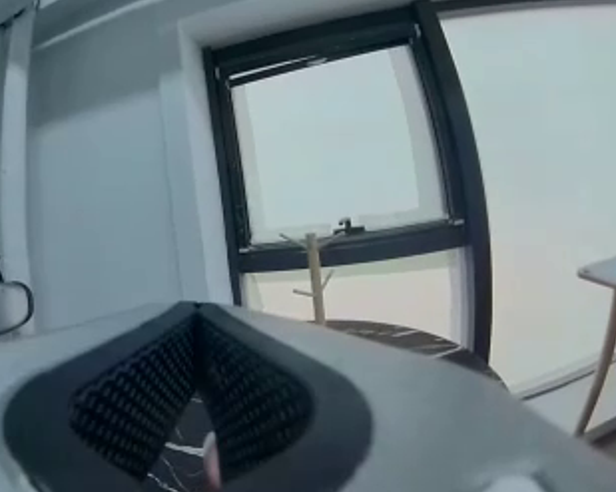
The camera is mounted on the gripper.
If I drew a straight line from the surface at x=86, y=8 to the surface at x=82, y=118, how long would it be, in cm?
approx. 51.3 cm
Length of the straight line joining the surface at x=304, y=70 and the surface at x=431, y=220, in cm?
approx. 77.9 cm
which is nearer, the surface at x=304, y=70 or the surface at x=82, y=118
the surface at x=82, y=118
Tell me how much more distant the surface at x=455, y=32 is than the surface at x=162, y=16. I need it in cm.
approx. 33.9 cm
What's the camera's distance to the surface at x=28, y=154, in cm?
approx. 85.0 cm
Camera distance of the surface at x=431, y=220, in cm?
approx. 123.4 cm
